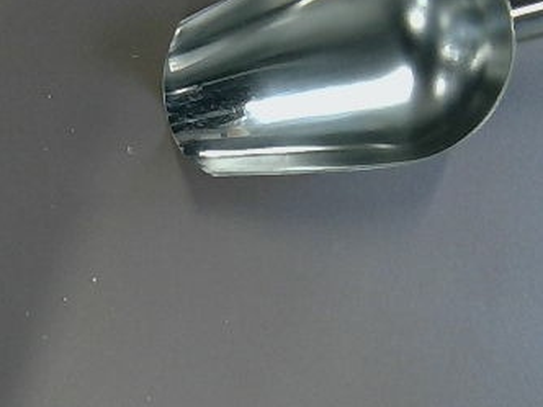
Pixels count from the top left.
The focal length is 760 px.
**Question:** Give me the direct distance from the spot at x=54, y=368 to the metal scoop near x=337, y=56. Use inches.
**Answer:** 7.5 inches.

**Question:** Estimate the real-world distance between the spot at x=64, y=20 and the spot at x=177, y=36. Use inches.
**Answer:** 2.2 inches.

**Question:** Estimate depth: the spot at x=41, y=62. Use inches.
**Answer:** 13.6 inches.

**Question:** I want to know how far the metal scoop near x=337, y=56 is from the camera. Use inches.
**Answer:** 13.4 inches.

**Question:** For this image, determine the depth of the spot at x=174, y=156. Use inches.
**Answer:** 13.9 inches.

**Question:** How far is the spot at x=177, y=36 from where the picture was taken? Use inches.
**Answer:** 13.4 inches.

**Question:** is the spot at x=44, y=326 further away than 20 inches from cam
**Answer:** No.

